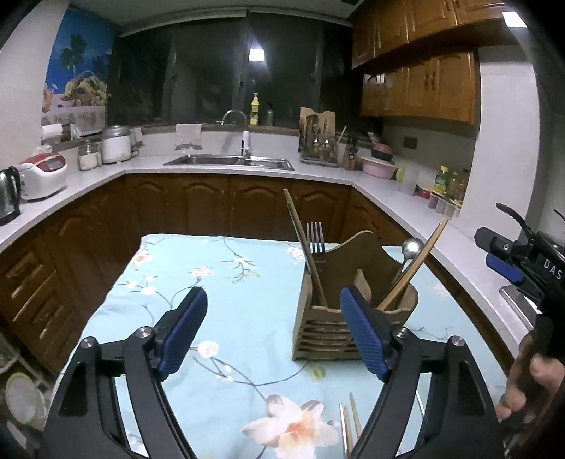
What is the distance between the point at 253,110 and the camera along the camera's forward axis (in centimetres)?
148.9

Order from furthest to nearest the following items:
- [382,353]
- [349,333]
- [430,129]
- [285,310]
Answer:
[430,129], [285,310], [349,333], [382,353]

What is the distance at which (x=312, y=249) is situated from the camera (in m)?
0.27

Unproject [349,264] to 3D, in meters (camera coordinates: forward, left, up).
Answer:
(0.271, -0.100, -0.043)

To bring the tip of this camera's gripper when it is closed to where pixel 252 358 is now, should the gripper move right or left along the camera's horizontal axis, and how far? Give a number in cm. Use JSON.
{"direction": "left", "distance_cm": 2.8}

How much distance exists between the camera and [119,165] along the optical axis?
1.23 metres

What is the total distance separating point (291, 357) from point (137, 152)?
6.345ft

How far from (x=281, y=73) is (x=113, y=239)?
1.81 metres

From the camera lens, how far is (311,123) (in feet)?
4.57

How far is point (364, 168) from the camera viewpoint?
1552mm

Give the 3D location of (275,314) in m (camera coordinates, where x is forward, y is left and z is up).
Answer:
(0.360, -0.005, -0.142)

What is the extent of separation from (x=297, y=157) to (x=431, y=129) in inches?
41.46

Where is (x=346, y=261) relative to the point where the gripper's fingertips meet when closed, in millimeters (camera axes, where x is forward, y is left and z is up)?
(139, -96, -3)

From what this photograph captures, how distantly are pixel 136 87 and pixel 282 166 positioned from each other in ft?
5.47

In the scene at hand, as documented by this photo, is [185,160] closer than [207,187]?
No

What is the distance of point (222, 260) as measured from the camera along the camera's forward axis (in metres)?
0.48

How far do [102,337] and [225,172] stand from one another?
1.05 meters

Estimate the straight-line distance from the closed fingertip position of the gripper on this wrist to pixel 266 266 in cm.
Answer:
35.6

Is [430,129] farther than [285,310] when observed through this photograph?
Yes

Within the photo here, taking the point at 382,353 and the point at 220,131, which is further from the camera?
the point at 220,131

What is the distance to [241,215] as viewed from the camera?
1297 mm

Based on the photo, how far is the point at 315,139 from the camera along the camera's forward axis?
1.43 metres

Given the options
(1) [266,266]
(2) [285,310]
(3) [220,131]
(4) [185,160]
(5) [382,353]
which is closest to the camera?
(5) [382,353]

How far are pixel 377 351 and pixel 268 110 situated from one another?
180.1cm

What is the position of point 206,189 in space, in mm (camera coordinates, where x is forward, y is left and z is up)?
(1214, 380, 248)

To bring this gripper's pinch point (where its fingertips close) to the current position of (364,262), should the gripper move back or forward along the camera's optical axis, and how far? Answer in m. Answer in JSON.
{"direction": "forward", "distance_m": 0.138}

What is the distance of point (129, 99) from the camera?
147.4 centimetres
